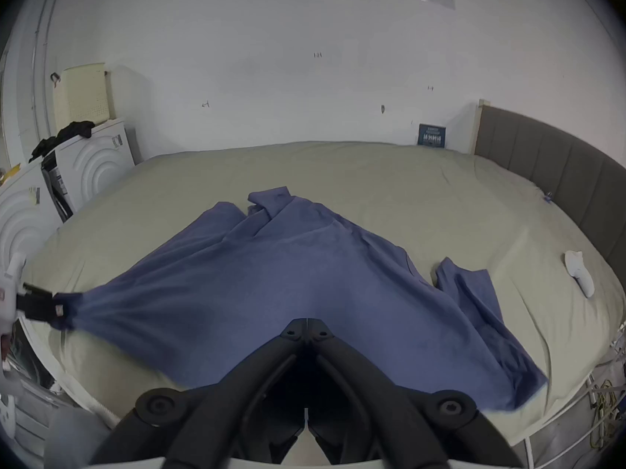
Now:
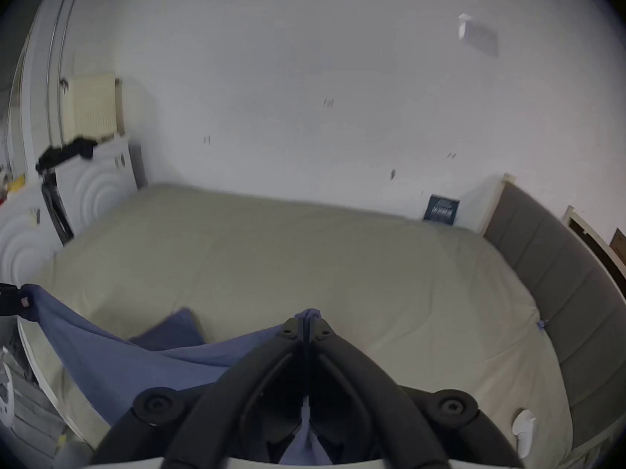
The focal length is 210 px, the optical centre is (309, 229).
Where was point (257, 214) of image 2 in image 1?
[266, 151]
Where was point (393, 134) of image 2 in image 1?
[377, 73]
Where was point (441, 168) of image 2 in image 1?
[423, 99]
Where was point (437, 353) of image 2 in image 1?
[469, 210]
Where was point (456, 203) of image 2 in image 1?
[443, 129]
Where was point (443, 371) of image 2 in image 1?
[482, 221]
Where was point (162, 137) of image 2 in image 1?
[157, 113]
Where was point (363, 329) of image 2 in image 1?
[399, 197]
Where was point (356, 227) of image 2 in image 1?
[360, 149]
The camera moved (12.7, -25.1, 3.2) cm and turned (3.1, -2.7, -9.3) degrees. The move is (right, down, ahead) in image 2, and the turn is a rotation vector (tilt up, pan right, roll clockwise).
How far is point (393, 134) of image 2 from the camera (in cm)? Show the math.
Same point in image 1: (377, 73)
Lens distortion: too large to triangulate
Estimated depth ≈ 83.2 cm
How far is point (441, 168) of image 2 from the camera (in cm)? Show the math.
Same point in image 1: (423, 99)
Lens distortion: too large to triangulate
Estimated depth ≈ 86.0 cm
